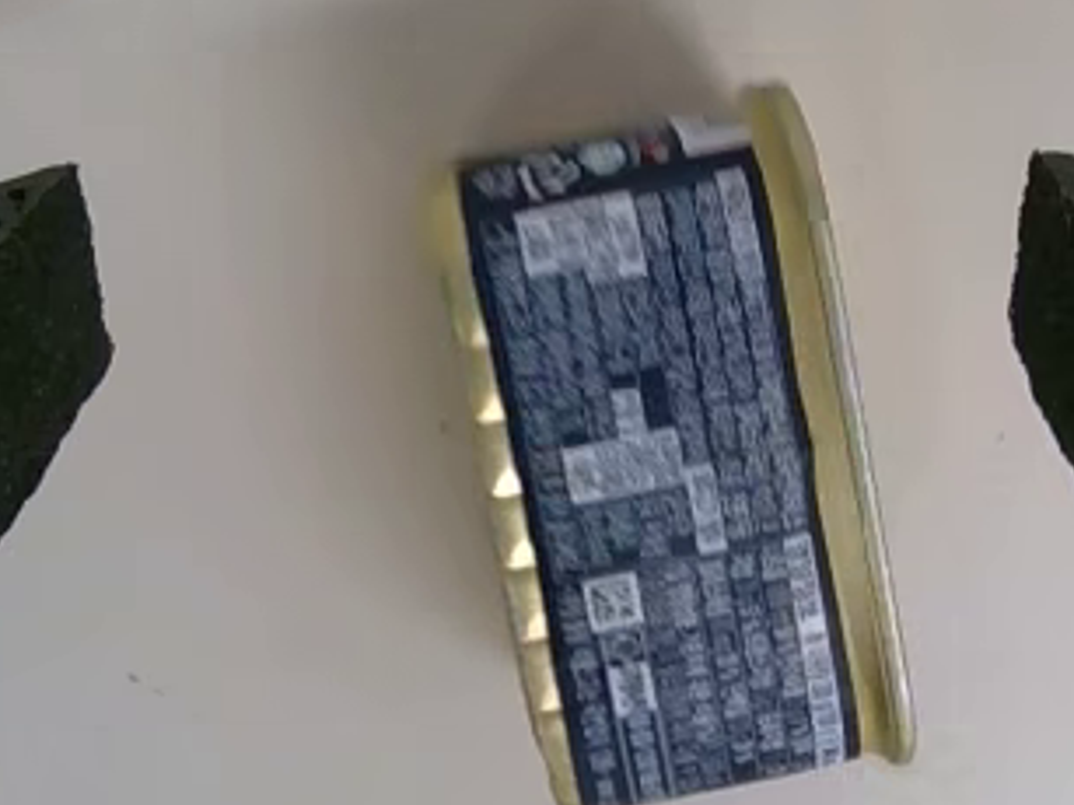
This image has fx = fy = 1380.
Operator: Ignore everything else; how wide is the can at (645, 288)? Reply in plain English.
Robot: Width-wise, the can at (645, 288) comes in at 5.0 cm.
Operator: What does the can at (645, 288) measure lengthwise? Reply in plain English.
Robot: End to end, the can at (645, 288) spans about 9.0 cm.
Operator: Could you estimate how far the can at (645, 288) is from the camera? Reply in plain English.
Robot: Measured from the camera, the can at (645, 288) is 17.8 cm away.
